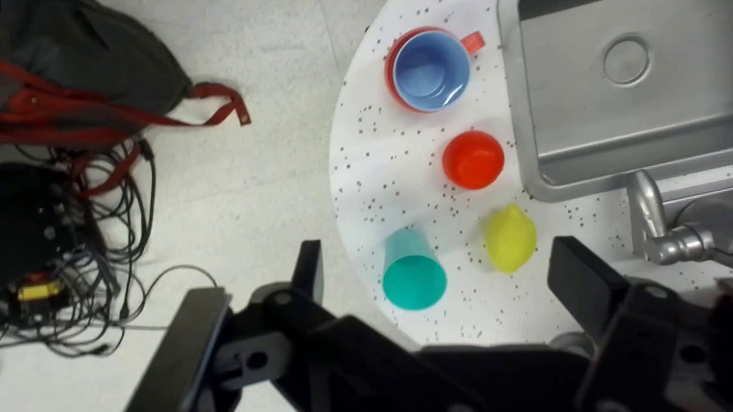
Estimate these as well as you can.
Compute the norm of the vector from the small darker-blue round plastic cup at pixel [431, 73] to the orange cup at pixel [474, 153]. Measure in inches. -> 2.6 in
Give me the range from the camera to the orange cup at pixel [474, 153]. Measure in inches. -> 12.3 in
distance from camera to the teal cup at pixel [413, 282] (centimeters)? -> 30.3 cm
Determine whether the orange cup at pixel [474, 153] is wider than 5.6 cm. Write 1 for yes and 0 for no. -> 0
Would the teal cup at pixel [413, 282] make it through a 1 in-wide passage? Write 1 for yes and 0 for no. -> 0
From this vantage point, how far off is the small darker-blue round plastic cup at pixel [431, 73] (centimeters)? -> 29.1 cm
